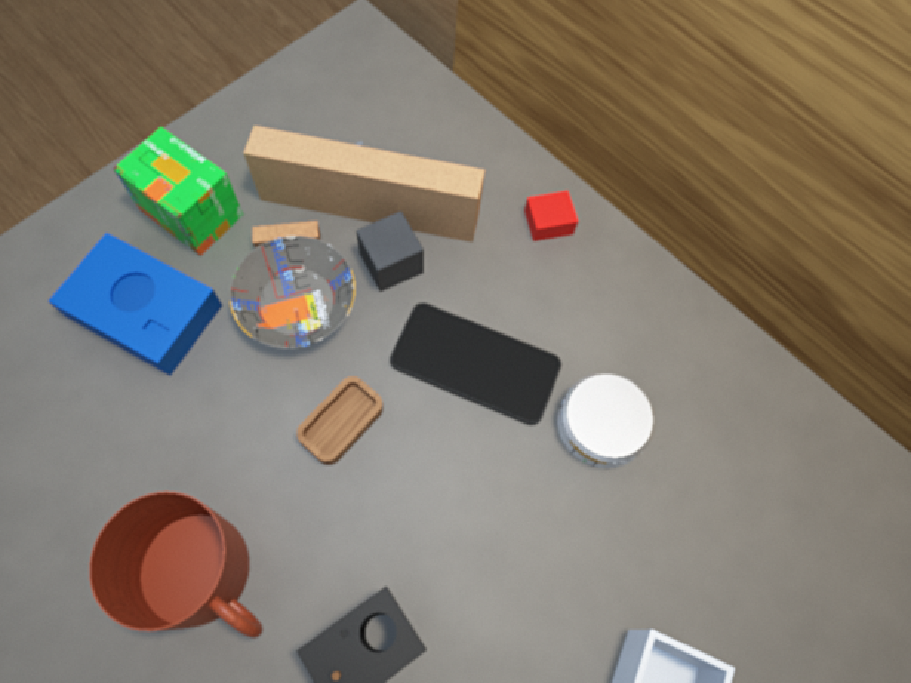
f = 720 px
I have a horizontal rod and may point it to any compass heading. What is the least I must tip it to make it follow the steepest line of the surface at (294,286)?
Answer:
~0°
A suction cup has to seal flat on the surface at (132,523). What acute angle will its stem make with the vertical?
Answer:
~89°
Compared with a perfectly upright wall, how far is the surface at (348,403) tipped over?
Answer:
~89°
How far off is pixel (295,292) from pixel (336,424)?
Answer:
~14 cm
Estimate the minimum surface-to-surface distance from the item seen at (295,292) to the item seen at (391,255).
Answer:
~2 cm
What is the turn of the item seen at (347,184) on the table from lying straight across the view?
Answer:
~12°
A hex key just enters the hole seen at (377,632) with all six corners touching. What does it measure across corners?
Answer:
~3 cm
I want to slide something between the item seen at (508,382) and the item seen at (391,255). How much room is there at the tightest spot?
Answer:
~3 cm
